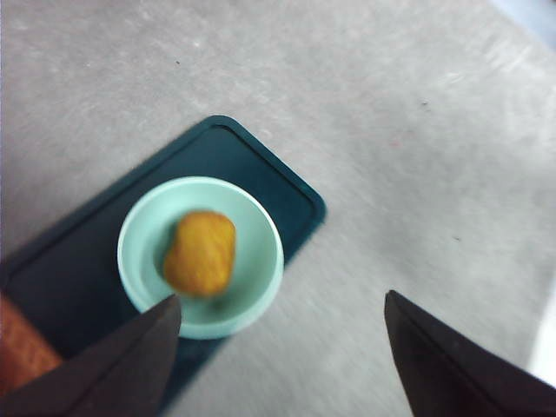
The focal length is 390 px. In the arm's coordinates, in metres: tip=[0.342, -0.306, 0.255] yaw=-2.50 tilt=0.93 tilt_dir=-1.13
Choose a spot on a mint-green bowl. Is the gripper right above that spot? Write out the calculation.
Mint-green bowl: pixel (248, 294)
Where the gripper would land: (214, 391)
Gap right in the image ≈ 0.017 m
Gap up in the image ≈ 0.067 m
Image right, in the arm's axes = (cos(yaw), sin(yaw)) = (cos(-2.50), sin(-2.50)) = (-0.801, -0.598)
Image up, in the arm's axes = (-sin(yaw), cos(yaw)) = (0.598, -0.801)
Move = gap right × image right + gap up × image up = 0.017 × (-0.801, -0.598) + 0.067 × (0.598, -0.801) = (0.026, -0.064) m
Target = tip + move = (0.342, -0.306) + (0.026, -0.064) = (0.368, -0.370) m
Distance to move = √(0.026² + (-0.064)²) = 0.069 m
Lined up (within 0.02 m)? 0.069 ≥ 0.02, so no
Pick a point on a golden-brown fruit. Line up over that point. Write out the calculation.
Golden-brown fruit: pixel (200, 256)
Where the gripper would land: (214, 391)
Gap right in the image ≈ -0.024 m
Gap up in the image ≈ 0.088 m
Image right, in the arm's axes = (cos(yaw), sin(yaw)) = (cos(-2.50), sin(-2.50)) = (-0.801, -0.598)
Image up, in the arm's axes = (-sin(yaw), cos(yaw)) = (0.598, -0.801)
Move = gap right × image right + gap up × image up = -0.024 × (-0.801, -0.598) + 0.088 × (0.598, -0.801) = (0.072, -0.056) m
Target = tip + move = (0.342, -0.306) + (0.072, -0.056) = (0.414, -0.362) m
Distance to move = √(0.072² + (-0.056)²) = 0.091 m
Lined up before moving (within 0.02 m)? 0.091 ≥ 0.02, so no
